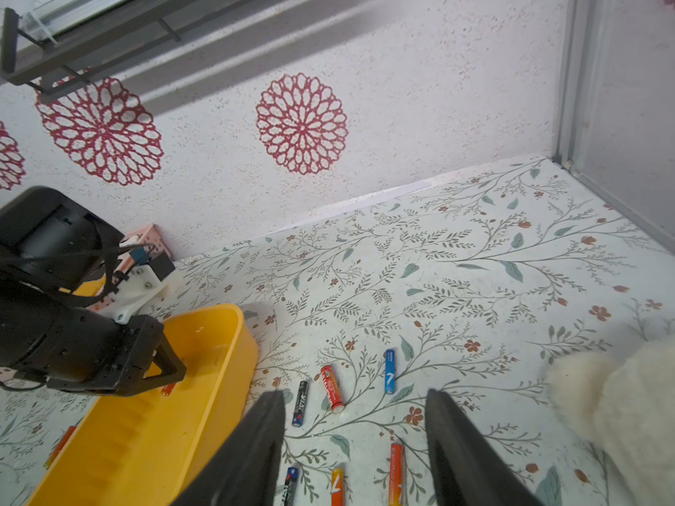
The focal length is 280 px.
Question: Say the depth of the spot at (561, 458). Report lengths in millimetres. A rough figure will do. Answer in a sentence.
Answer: It's roughly 208 mm from the lens.

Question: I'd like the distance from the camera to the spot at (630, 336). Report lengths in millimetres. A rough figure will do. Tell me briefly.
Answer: Approximately 244 mm.

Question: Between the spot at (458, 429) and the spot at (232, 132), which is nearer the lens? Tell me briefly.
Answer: Looks like the spot at (458, 429).

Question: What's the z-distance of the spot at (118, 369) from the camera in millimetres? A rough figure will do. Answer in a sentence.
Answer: The camera is 272 mm from the spot at (118, 369).

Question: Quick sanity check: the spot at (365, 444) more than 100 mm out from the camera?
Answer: Yep.

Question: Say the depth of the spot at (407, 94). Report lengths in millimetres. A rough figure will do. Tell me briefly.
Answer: Looks like 488 mm.

